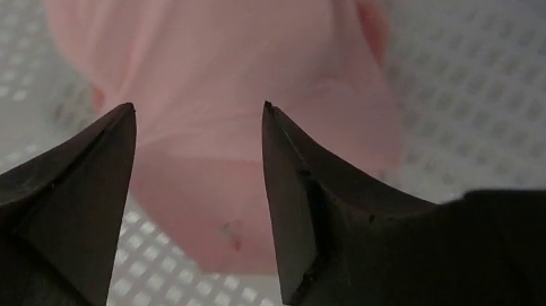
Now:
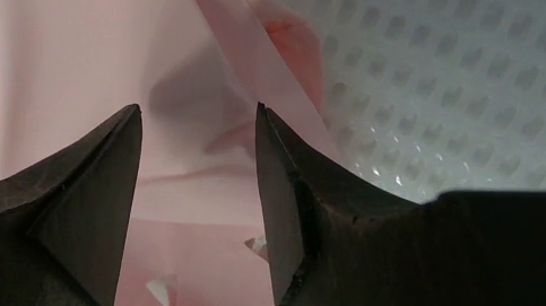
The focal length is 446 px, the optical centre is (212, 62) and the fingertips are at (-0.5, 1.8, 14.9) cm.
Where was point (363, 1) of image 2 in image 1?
[417, 10]
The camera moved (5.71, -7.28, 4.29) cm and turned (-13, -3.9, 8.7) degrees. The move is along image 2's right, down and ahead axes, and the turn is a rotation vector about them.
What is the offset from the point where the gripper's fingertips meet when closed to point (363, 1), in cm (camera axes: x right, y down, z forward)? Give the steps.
In image 1: (417, 10)
Lens distortion: small
Without the rotation = (417, 10) rotated by (13, 3.9, -8.7) degrees = (450, -138)
Shift in y = -138 − 1 = -139 px
Pixels from centre = -138 − 62 = -200 px
Depth = (focal length × move down − pixels from centre × move ahead) ÷ shift = (446 × (-7.28) − (-200) × 4.29) ÷ (-139) = (-3246.88 − (-858)) ÷ (-139) = -2388.88 ÷ (-139) = 17.2 cm
Right of the camera = (x − centre x) × depth ÷ focal length = (363 − 212) × 17.2 ÷ 446 = 5.8 cm
Down from the camera = (y − centre y) × depth ÷ focal length = (1 − 62) × 17.2 ÷ 446 = -2.4 cm
Offset = (right, down, depth) − fingertips = (5.8, -2.4, 17.2) − (-0.5, 1.8, 14.9) = (6.3, -4.2, 2.3) cm
Is that point where the fingertips would close? no
